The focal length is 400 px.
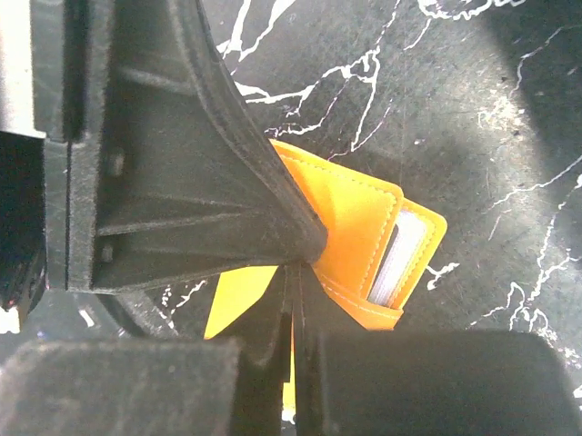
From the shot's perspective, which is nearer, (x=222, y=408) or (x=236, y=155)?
(x=222, y=408)

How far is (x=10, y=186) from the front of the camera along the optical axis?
74 millimetres

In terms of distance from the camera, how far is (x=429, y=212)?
147 mm

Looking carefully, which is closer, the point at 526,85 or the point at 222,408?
the point at 222,408

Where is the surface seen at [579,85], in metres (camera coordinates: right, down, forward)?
(0.093, -0.042, 0.124)

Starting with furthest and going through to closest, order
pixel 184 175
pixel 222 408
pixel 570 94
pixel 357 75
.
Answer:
1. pixel 357 75
2. pixel 570 94
3. pixel 184 175
4. pixel 222 408

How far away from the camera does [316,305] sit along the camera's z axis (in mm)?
99

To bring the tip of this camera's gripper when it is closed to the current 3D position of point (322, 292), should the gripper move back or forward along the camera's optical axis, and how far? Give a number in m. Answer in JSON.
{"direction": "back", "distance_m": 0.039}

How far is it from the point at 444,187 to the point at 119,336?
0.200 m

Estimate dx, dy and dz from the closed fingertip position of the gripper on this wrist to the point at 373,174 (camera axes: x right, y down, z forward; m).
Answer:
(0.031, -0.038, 0.007)

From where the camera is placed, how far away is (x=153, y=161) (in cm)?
8.9

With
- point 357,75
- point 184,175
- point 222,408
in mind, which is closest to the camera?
point 222,408

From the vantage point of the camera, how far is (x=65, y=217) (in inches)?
3.14

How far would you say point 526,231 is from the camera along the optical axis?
0.450 ft

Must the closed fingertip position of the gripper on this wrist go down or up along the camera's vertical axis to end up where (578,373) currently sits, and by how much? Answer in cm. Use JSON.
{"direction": "down", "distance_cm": 3.6}

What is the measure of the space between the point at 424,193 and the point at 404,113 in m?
0.031

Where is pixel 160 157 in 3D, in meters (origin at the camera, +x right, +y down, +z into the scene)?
(-0.029, -0.014, 0.089)

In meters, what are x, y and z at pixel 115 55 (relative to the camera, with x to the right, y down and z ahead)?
(-0.030, -0.028, 0.068)

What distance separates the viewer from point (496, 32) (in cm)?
13.0

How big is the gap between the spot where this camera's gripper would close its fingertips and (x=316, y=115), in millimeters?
64

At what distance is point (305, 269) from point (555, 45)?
0.109 metres

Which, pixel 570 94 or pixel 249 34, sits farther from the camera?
pixel 249 34

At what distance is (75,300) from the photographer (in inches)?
9.57

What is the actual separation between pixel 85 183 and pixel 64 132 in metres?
0.012

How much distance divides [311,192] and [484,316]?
82 mm

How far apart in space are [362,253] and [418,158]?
0.043m

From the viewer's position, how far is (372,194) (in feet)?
0.439
